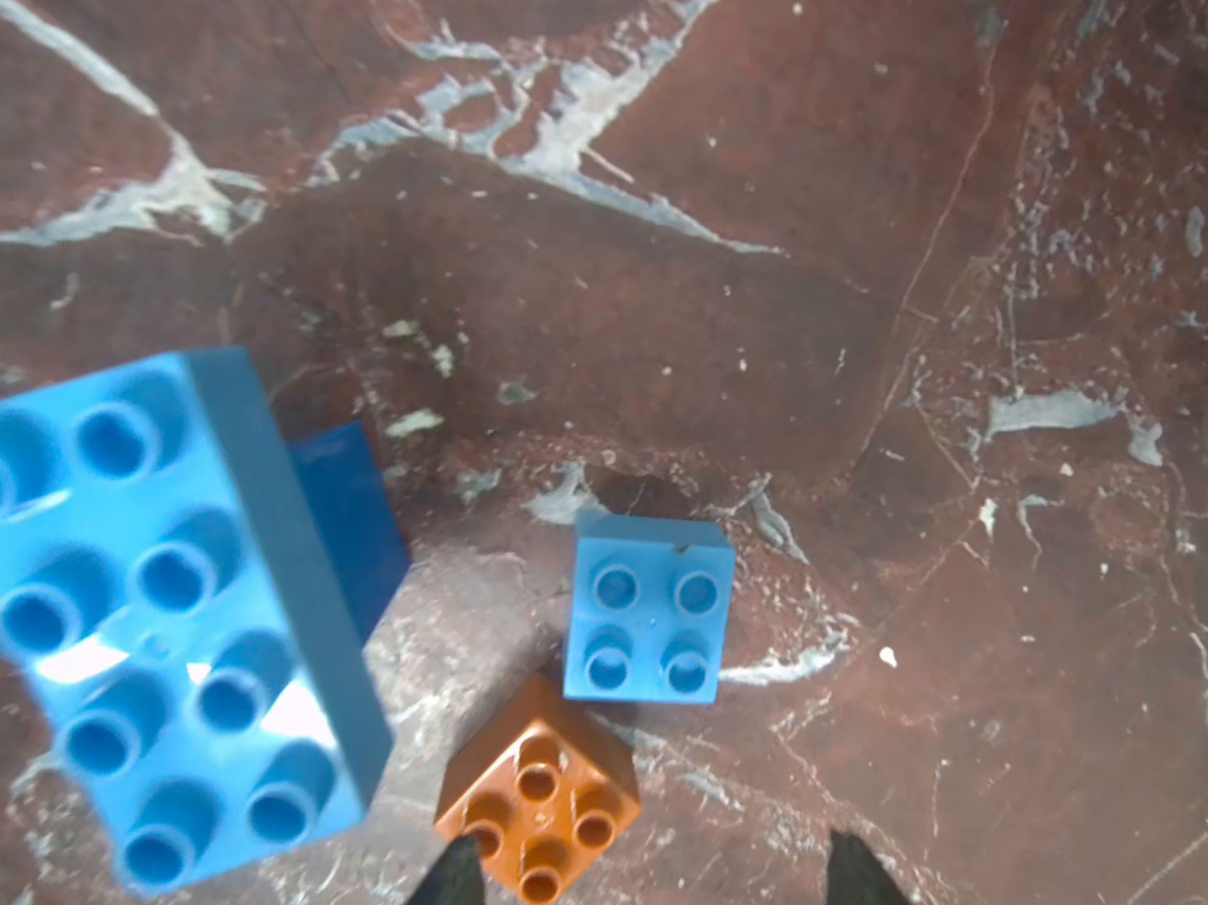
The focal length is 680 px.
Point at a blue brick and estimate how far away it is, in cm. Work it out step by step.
Pixel: (117, 491)
Edge pixels: (106, 372), (281, 851)
Size in the image = √((281 - 106)² + (851 - 372)²) = 510 px
Actual size ≈ 6.0 cm
Distance = focal length · actual size / size in the image = 680 · 6.0 / 510 = 8.0 cm
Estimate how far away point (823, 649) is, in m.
0.166
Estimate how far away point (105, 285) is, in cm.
12.8
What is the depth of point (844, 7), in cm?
13.6
